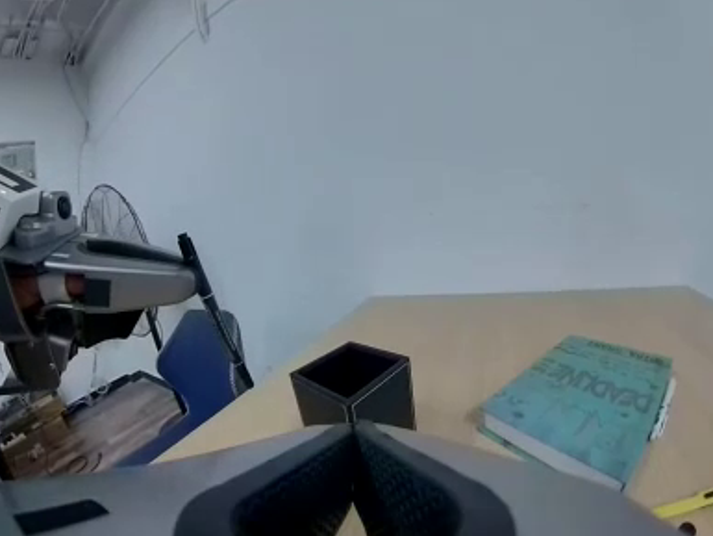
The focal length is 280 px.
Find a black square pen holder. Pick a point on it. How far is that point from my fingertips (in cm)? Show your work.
Where the fingertips would meet: at (337, 415), depth ≈ 10.7 cm
Black square pen holder: at (350, 384), depth ≈ 32.1 cm
Forward = object depth − fingertip depth = 32.1 − 10.7 = 21.4 cm
Right of the fingertips ≈ 0.2 cm
Down from the fingertips ≈ 6.7 cm
Total distance = √(forward² + right² + down²) = √(21.4² + 0.2² + 6.7²) = 22.4 cm
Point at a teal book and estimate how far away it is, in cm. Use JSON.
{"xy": [582, 410], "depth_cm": 23.4}
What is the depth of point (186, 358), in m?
0.802
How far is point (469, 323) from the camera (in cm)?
59.5
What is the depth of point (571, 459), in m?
0.189
